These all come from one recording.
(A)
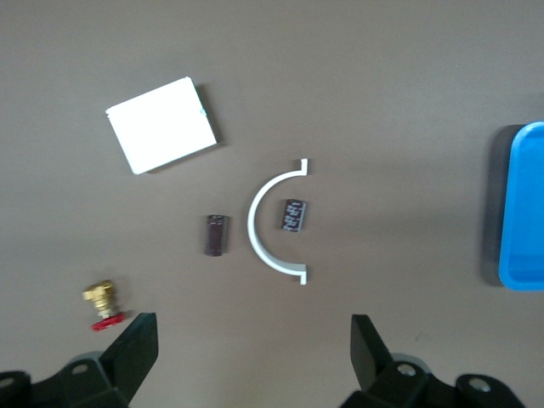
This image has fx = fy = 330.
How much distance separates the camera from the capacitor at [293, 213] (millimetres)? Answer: 507
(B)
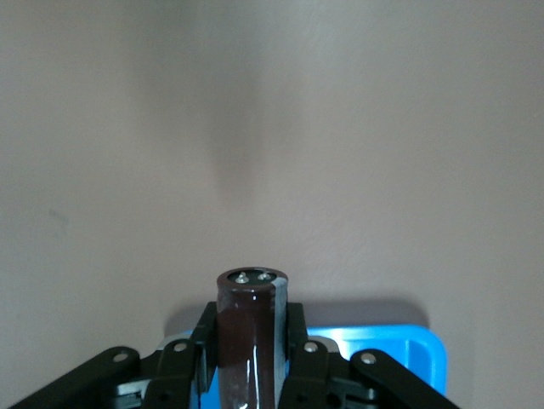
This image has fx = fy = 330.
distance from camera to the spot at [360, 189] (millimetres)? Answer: 299
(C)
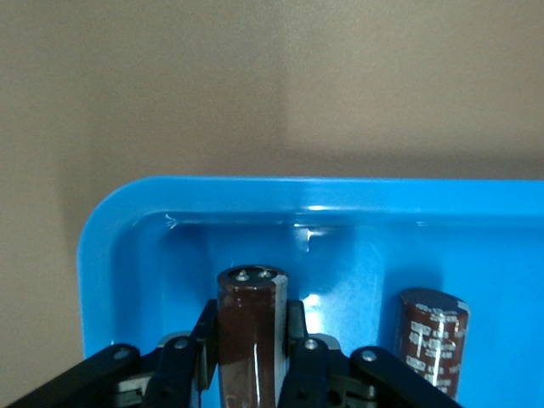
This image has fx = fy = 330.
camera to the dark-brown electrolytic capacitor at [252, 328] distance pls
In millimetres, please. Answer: 131
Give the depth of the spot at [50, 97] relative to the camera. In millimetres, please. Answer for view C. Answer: 147
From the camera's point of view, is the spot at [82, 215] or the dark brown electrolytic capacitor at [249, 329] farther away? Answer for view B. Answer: spot at [82, 215]
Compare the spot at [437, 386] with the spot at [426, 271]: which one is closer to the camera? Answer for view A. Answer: spot at [437, 386]
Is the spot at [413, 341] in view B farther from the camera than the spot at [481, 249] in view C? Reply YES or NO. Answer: YES.
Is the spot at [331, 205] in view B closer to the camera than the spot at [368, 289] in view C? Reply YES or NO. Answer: NO.
